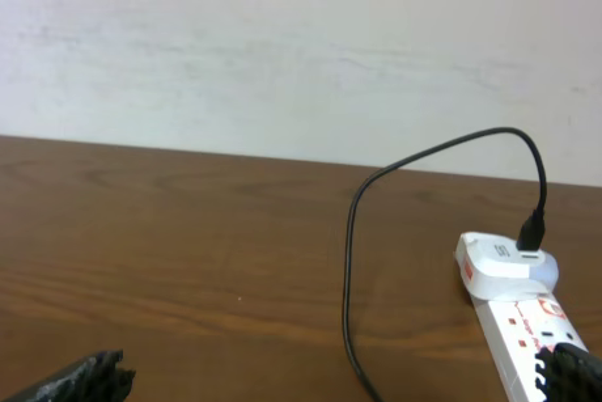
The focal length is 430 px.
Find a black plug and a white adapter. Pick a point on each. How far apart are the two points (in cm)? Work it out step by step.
Black plug: at (531, 231), depth ~ 33.8 cm
White adapter: at (508, 276), depth ~ 32.3 cm
Offset across the image ~ 4.3 cm
Depth offset = 33.8 - 32.3 = 1.5 cm
Distance = sqrt(offset across the image**2 + depth offset**2) = sqrt(4.3**2 + 1.5**2) = 4.6 cm
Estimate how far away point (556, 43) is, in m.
0.521
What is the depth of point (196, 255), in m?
0.403
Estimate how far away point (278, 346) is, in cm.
31.3
